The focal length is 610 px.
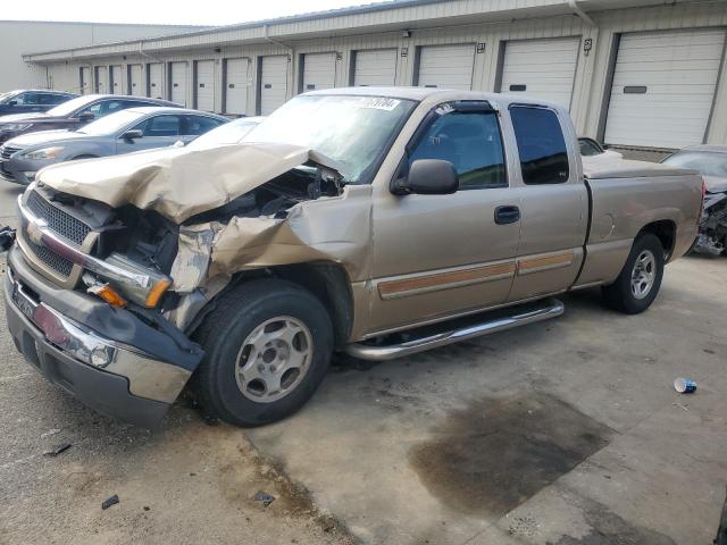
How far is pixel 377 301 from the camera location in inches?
144

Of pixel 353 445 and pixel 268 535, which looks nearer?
pixel 268 535

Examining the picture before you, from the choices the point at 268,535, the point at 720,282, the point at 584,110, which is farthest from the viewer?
the point at 584,110

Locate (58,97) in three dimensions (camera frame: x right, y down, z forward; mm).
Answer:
(-9319, -5362, 18625)

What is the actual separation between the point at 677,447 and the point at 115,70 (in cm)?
3784

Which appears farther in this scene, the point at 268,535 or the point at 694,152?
the point at 694,152

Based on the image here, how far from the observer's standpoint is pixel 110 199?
301 cm

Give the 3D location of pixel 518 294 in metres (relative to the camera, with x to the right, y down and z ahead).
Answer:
(1.18, 0.17, 4.63)

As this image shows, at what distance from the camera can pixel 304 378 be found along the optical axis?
353cm

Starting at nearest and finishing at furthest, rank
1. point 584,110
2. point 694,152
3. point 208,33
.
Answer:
point 694,152
point 584,110
point 208,33

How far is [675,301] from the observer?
666 centimetres

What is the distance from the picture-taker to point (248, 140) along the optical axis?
14.6 ft

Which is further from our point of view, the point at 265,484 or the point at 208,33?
the point at 208,33

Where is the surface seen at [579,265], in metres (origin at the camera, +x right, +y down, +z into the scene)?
(1.77, -0.06, 4.99)

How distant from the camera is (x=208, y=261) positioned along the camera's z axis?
2.89 metres

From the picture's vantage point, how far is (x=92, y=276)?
3018mm

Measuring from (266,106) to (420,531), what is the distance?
21661mm

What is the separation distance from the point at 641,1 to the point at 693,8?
941 mm

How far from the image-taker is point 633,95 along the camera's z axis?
1284 centimetres

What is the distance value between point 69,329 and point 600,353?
12.9 ft

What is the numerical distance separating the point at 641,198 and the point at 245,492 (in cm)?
429

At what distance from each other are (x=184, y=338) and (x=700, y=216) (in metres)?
5.61

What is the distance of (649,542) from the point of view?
2.73 metres
